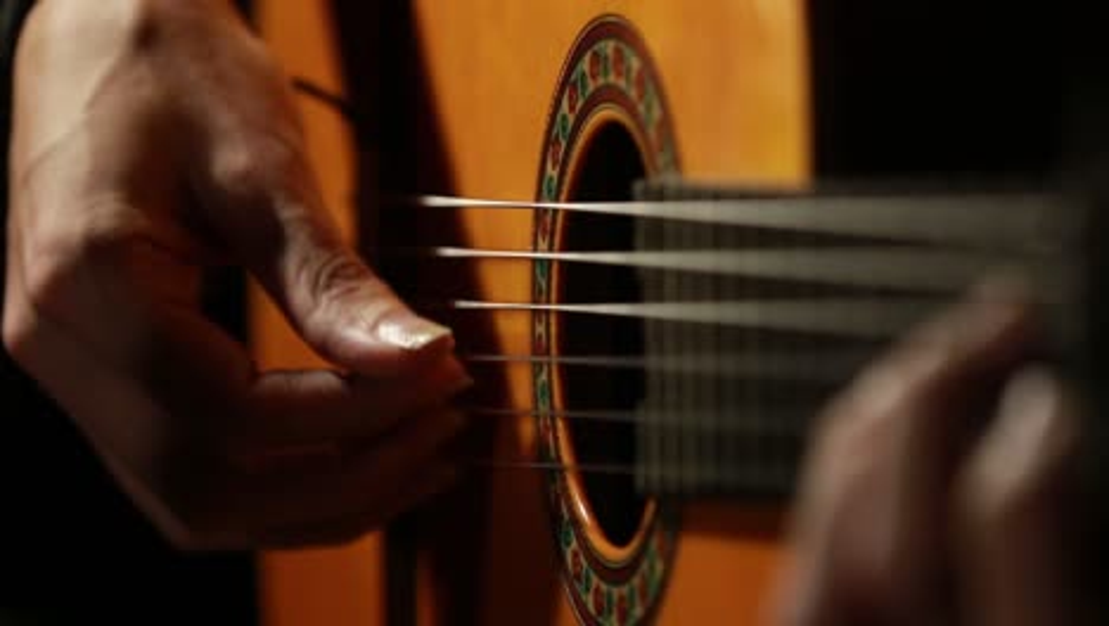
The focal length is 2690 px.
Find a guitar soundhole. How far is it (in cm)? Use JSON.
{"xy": [603, 333], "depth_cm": 56.0}
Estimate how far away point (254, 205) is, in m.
0.563
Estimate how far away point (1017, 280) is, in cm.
39.6
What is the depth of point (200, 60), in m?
0.594
